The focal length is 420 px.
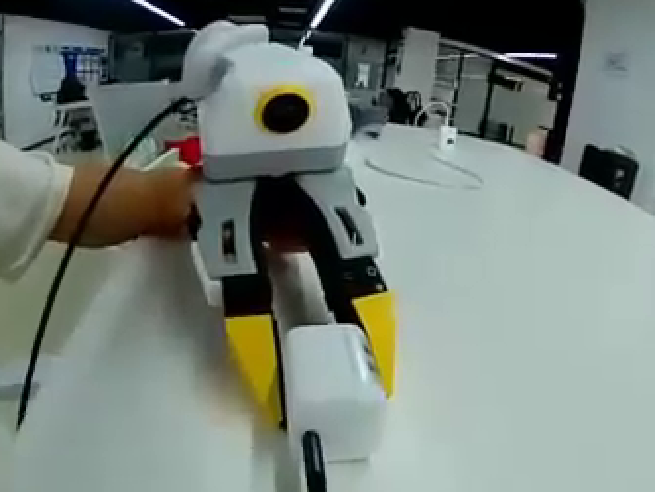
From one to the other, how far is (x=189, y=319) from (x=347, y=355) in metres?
0.119

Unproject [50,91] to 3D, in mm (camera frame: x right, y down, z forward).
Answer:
(-4028, -2544, 4901)

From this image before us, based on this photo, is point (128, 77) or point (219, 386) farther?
point (128, 77)

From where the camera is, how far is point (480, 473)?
0.146 metres

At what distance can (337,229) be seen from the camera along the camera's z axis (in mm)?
214

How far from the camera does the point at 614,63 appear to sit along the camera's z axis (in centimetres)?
238.6

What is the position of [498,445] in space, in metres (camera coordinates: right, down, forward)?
(0.079, 0.087, 0.161)

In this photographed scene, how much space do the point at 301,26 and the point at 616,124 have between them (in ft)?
16.070

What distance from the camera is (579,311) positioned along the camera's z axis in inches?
11.75

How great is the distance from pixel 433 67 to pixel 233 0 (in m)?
3.113

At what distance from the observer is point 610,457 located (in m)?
0.153

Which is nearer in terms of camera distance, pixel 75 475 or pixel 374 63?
pixel 75 475

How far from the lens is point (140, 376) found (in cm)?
18.2

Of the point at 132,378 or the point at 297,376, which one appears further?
the point at 132,378

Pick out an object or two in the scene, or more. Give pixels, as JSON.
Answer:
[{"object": "black cable", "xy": [309, 475]}]

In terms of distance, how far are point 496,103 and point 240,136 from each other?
635.2cm

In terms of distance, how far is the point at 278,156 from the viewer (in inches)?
8.48

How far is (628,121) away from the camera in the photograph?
7.556 ft
